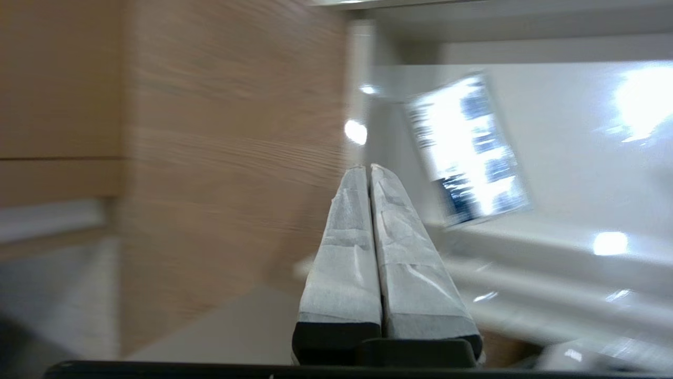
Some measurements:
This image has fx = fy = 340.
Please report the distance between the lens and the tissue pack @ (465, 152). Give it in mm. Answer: 455 millimeters
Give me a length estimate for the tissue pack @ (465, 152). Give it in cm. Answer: 18.5 centimeters
